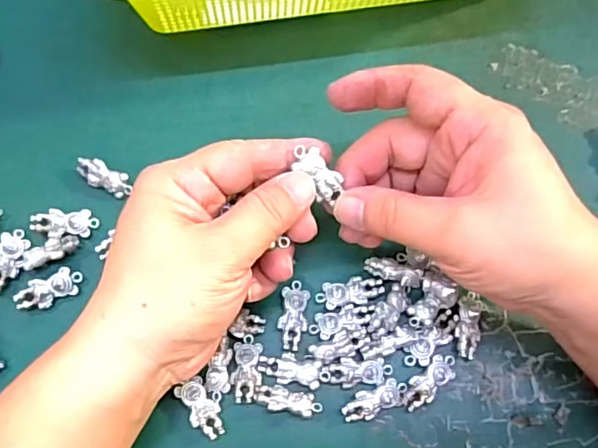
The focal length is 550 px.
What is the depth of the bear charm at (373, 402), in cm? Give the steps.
Edge pixels: (343, 415), (405, 387)
Actual span: about 3.3 cm
Span in the image = sqrt((405 - 343)^2 + (415 - 387)^2) = 68 px
Depth = focal length * actual span / span in the image = 550 * 3.3 / 68 = 26.7 cm
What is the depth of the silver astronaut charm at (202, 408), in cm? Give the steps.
Edge pixels: (187, 381), (219, 437)
Actual span: about 3.1 cm
Span in the image = sqrt((219 - 187)^2 + (437 - 381)^2) = 64 px
Depth = focal length * actual span / span in the image = 550 * 3.1 / 64 = 26.6 cm
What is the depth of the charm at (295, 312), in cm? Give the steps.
Edge pixels: (298, 280), (289, 351)
Actual span: about 3.6 cm
Span in the image = sqrt((298 - 289)^2 + (351 - 280)^2) = 72 px
Depth = focal length * actual span / span in the image = 550 * 3.6 / 72 = 27.5 cm
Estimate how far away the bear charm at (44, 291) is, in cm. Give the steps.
Edge pixels: (15, 305), (82, 275)
Actual span: about 3.7 cm
Span in the image = sqrt((82 - 15)^2 + (305 - 275)^2) = 73 px
Depth = focal length * actual span / span in the image = 550 * 3.7 / 73 = 27.9 cm
